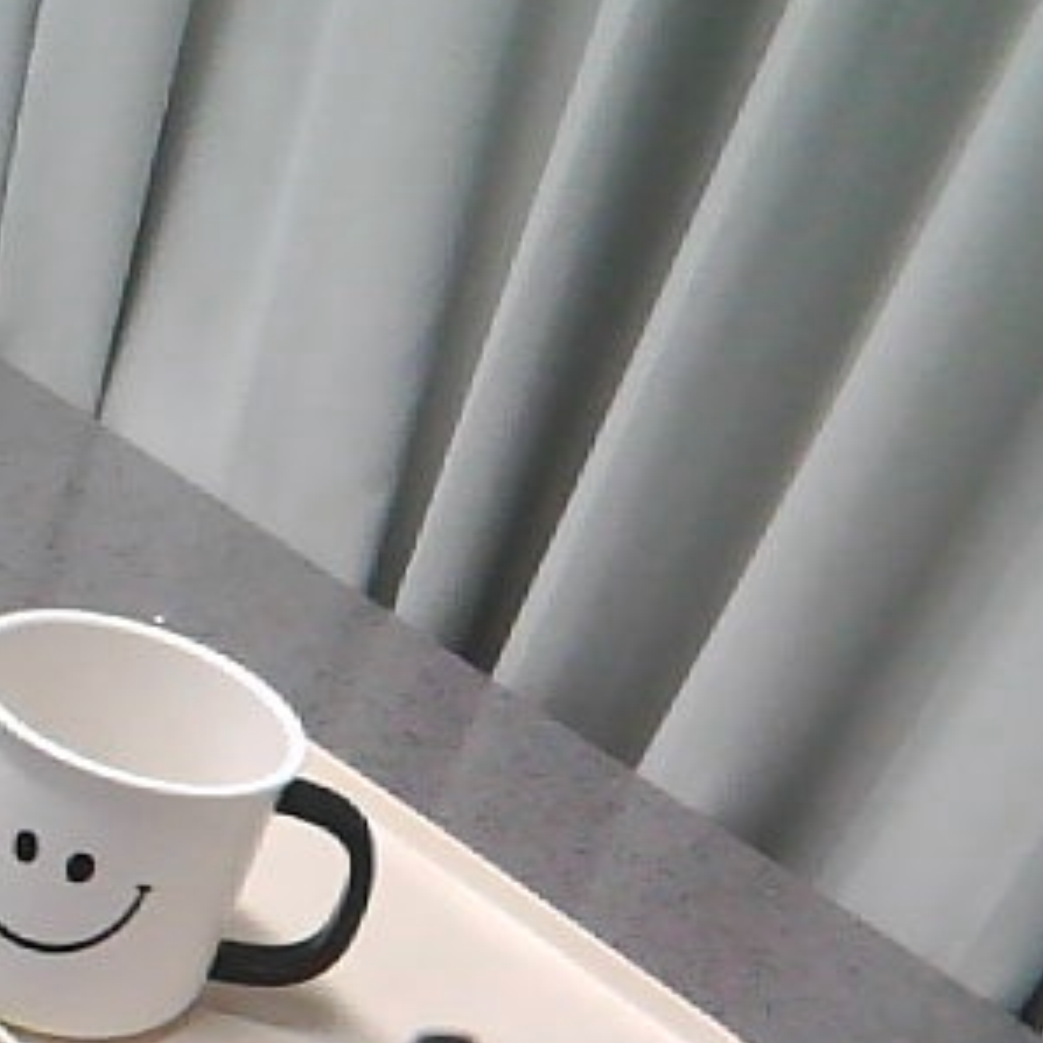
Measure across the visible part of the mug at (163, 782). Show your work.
Actual size ≈ 11.5 cm
Edge pixels: (106, 1036), (195, 640)
Apparent size = √((195 − 106)² + (1036 − 640)²) = 406 px
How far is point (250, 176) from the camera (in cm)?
85.1
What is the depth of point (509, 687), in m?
0.81
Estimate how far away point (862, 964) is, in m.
0.68
